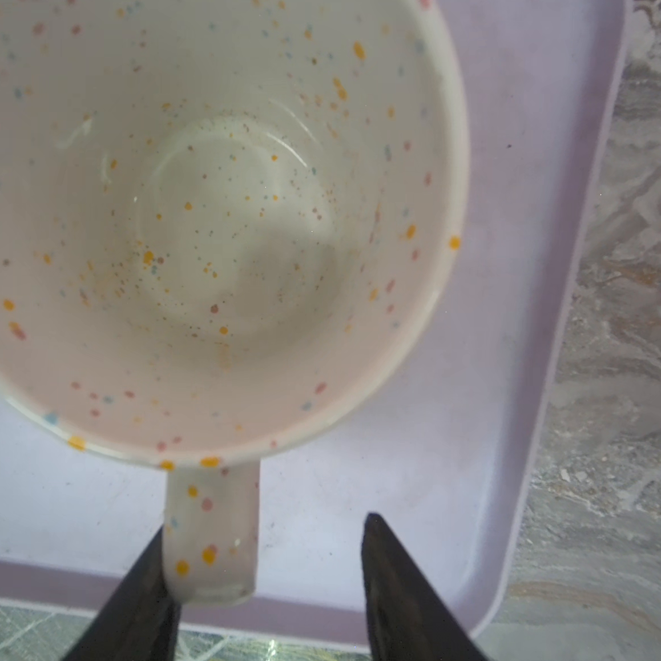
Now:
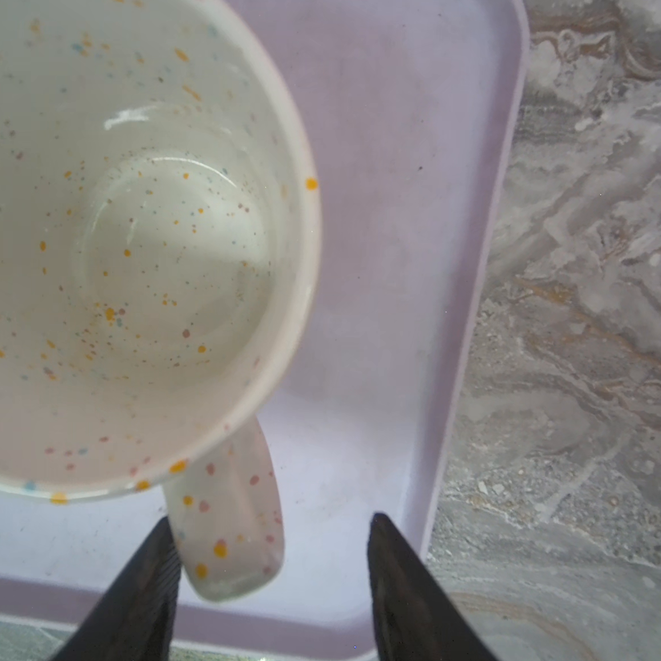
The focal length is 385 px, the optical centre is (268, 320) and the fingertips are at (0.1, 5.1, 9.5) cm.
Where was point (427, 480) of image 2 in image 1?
[515, 472]
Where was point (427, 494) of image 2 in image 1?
[516, 484]
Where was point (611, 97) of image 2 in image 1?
out of view
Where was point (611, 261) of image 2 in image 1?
out of view
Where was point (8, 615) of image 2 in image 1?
[83, 609]
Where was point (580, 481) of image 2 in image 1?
out of view
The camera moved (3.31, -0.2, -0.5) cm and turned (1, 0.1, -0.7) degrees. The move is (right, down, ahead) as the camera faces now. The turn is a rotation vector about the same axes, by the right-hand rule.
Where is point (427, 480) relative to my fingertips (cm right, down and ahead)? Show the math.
In image 1: (515, 472)
Lens distortion: small
Without the rotation = (515, 472) rotated by (-1, -0.1, 0.7) degrees = (514, 483)
Parallax in x = 514 - 427 = 87 px
Pixels from centre = 514 - 268 = 246 px
Depth = (focal length · move right - pixels from centre · move ahead) / parallax = (385 · 3.31 - 246 · (-0.5)) / 87 = (1274.35 - (-123)) / 87 = 1397.35 / 87 = 16.1 cm
Right of the camera ≈ 6.6 cm
Down from the camera ≈ 6.2 cm
Offset = (right, down, depth) - fingertips = (6.6, 6.2, 16.1) - (0.1, 5.1, 9.5) = (6.5, 1.1, 6.6) cm
If I closed now, would that point be between the fingertips? no
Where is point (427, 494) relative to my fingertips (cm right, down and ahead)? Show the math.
In image 1: (516, 484)
Lens distortion: small
Without the rotation = (516, 484) rotated by (-1, -0.1, 0.7) degrees = (515, 495)
Parallax in x = 515 - 427 = 88 px
Pixels from centre = 515 - 268 = 247 px
Depth = (focal length · move right - pixels from centre · move ahead) / parallax = (385 · 3.31 - 247 · (-0.5)) / 88 = (1274.35 - (-123.5)) / 88 = 1397.85 / 88 = 15.9 cm
Right of the camera ≈ 6.5 cm
Down from the camera ≈ 6.7 cm
Offset = (right, down, depth) - fingertips = (6.5, 6.7, 15.9) - (0.1, 5.1, 9.5) = (6.4, 1.6, 6.4) cm
If I closed now, would that point be between the fingertips? no
